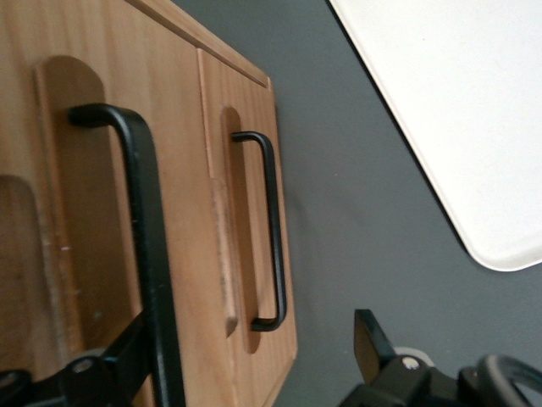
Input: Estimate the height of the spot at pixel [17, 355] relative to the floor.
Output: 316mm.
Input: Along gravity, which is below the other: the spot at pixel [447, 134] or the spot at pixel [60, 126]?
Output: The spot at pixel [447, 134].
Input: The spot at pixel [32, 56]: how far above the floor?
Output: 296mm.
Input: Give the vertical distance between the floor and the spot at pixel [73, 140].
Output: 286mm.
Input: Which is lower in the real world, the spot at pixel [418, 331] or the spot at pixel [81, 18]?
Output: The spot at pixel [418, 331].
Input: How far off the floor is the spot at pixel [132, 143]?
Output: 287mm.
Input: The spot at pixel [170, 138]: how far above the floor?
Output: 224mm.
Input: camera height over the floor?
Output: 384mm.
